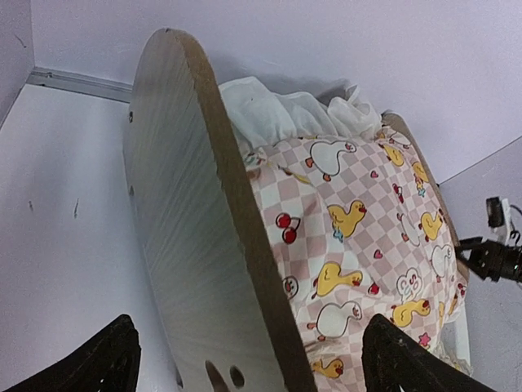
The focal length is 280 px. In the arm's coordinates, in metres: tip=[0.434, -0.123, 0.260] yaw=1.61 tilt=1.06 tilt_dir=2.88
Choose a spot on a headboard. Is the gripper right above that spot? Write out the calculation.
Headboard: pixel (173, 114)
Where the gripper would land: (251, 335)
Gap right in the picture ~ -0.041 m
Gap up in the picture ~ 0.107 m
Picture right, in the arm's axes = (cos(yaw), sin(yaw)) = (cos(1.61), sin(1.61)) = (-0.039, 0.999)
Picture up, in the arm's axes = (-sin(yaw), cos(yaw)) = (-0.999, -0.039)
Move = gap right * picture right + gap up * picture up = -0.041 * (-0.039, 0.999) + 0.107 * (-0.999, -0.039) = (-0.105, -0.045) m
Target = tip + move = (0.434, -0.123) + (-0.105, -0.045) = (0.329, -0.168) m
Length of the move = sqrt((-0.105)**2 + (-0.045)**2) = 0.114 m
Lined up (within 0.02 m)? 0.114 >= 0.02, so no
